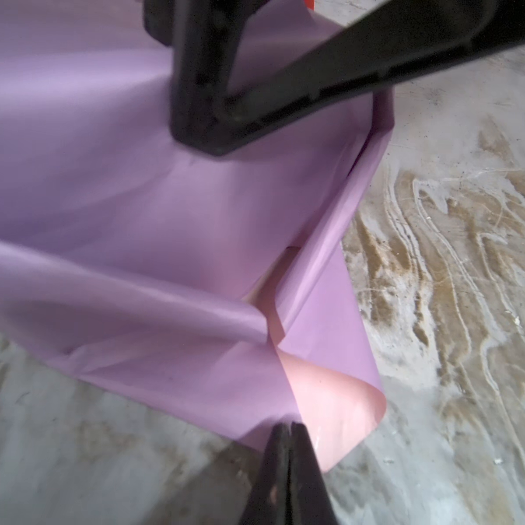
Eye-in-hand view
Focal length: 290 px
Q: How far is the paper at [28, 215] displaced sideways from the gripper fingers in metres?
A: Something like 0.06 m to the left.
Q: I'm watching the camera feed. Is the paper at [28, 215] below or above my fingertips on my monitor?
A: The paper at [28, 215] appears above the fingertips in the picture.
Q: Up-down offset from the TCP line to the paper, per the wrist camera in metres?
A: I'd say 0.07 m up.
